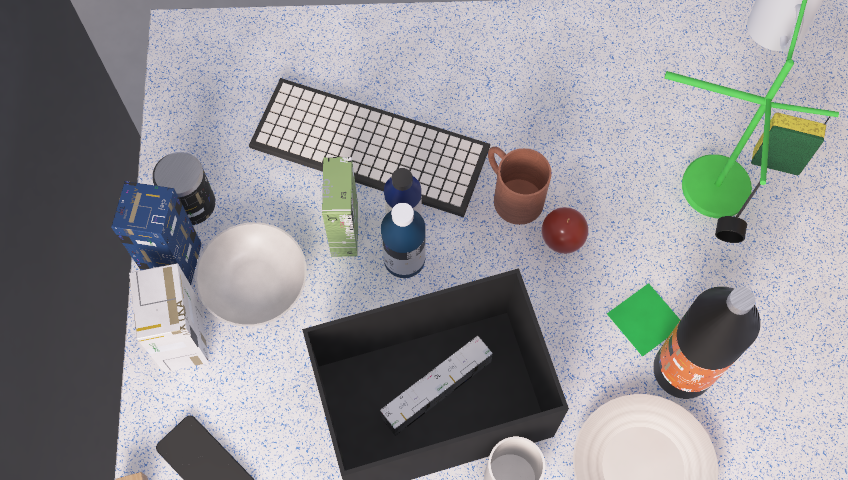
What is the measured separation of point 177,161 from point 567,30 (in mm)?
679

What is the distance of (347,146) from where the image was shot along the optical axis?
167.6 centimetres

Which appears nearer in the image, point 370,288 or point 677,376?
point 677,376

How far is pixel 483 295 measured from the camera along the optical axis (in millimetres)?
1478

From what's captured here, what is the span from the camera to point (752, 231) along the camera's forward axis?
164.0 cm

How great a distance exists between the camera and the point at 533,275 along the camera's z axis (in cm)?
161.2

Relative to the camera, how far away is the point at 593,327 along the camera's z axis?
1581 millimetres

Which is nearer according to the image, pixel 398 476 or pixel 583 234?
pixel 398 476

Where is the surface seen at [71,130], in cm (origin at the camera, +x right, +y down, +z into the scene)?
(-58.2, -18.1, 176.5)

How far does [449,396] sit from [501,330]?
12.6cm

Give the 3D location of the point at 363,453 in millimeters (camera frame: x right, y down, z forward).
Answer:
(-85, 301, 1506)

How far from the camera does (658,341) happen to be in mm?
1570

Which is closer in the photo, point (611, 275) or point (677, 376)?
point (677, 376)

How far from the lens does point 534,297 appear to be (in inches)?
62.94

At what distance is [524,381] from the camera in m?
1.55

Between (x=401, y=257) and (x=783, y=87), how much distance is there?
706mm

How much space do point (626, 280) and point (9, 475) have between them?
3.016ft
